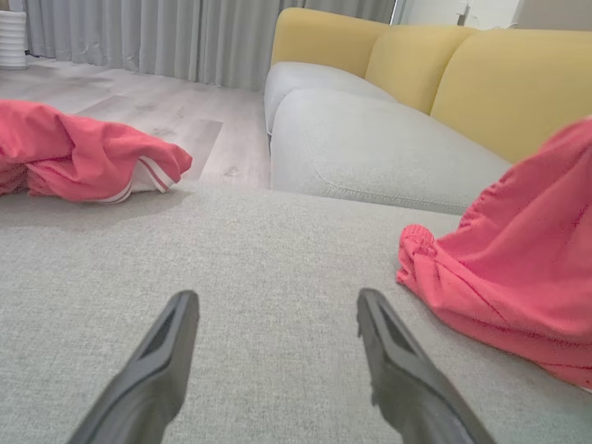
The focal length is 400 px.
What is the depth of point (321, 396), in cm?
21.7
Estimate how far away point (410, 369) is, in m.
0.086
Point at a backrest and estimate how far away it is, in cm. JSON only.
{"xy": [528, 79], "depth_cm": 103.3}
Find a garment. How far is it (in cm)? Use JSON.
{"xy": [77, 159], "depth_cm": 32.5}
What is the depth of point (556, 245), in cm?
24.9
